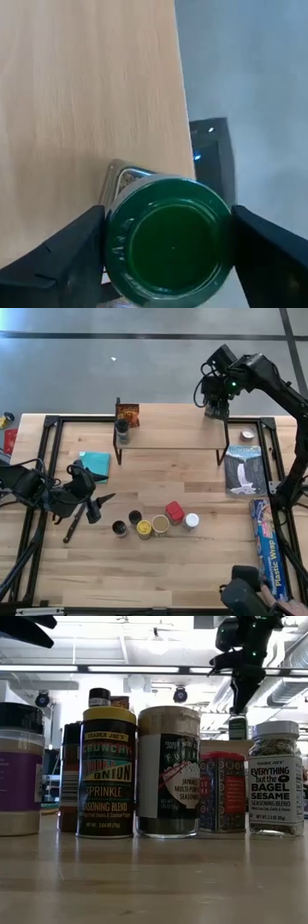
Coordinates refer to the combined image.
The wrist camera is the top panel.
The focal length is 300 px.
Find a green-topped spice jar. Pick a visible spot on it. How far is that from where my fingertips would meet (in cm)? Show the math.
Where the fingertips would meet: at (168, 217), depth ~ 10.9 cm
Green-topped spice jar: at (168, 242), depth ~ 9.4 cm
Forward = object depth - fingertip depth = 9.4 - 10.9 = -1.5 cm
Right of the fingertips ~ -0.1 cm
Down from the fingertips ~ 0.5 cm
Total distance = sqrt(forward**2 + right**2 + down**2) = sqrt((-1.5)**2 + (-0.1)**2 + 0.5**2) = 1.6 cm
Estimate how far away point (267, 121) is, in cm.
134.5
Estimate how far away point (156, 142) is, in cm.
20.8
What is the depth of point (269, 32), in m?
1.31
